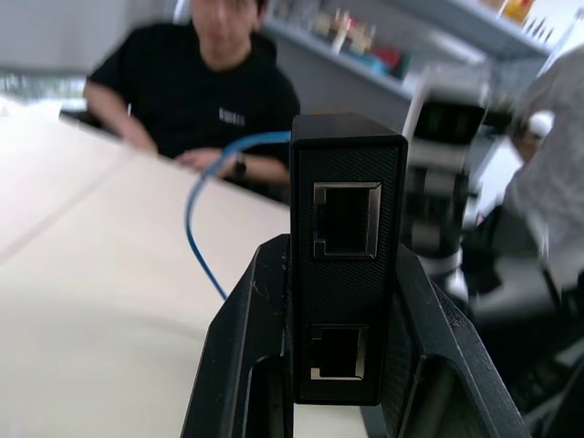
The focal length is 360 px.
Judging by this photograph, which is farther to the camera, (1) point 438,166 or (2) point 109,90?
(2) point 109,90

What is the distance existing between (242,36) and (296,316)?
2.997 feet

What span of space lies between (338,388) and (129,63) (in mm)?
1003

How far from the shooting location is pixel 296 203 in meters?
0.070

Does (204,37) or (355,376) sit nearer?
(355,376)

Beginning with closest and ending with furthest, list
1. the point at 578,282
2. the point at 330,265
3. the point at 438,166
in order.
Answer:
the point at 330,265 → the point at 438,166 → the point at 578,282

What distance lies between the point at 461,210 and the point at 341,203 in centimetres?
19.1

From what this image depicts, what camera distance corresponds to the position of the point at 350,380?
78 mm

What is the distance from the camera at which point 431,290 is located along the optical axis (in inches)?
2.77

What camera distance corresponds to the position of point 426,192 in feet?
0.778

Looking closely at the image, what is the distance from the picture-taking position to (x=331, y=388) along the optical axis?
0.259ft

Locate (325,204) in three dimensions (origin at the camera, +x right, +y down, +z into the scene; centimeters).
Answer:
(0.6, -0.3, 6.9)

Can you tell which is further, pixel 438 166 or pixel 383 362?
pixel 438 166

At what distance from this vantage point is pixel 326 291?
0.236ft

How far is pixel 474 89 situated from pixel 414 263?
0.561 ft

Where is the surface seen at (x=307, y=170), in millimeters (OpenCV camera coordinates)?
(3, -10, 68)

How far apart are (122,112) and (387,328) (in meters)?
0.967

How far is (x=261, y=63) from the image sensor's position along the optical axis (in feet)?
3.011

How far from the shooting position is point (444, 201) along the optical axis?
0.235 meters

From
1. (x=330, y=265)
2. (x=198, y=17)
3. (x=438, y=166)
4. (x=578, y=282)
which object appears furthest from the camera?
(x=198, y=17)

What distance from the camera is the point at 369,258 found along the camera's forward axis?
7.1cm

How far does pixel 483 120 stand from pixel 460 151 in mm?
21

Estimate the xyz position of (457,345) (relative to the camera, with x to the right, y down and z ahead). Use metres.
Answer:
(0.028, 0.021, 0.060)
